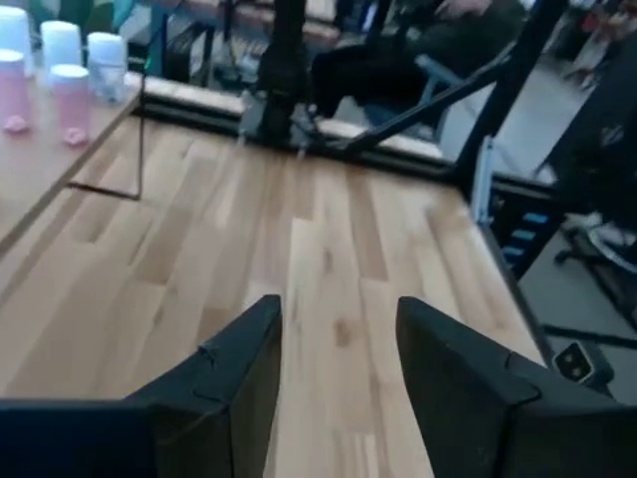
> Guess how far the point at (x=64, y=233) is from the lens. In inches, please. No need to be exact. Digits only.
19
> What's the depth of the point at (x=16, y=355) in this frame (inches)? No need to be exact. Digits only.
14
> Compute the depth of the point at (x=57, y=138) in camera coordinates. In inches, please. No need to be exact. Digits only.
14
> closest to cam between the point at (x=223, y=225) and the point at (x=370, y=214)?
point at (x=223, y=225)
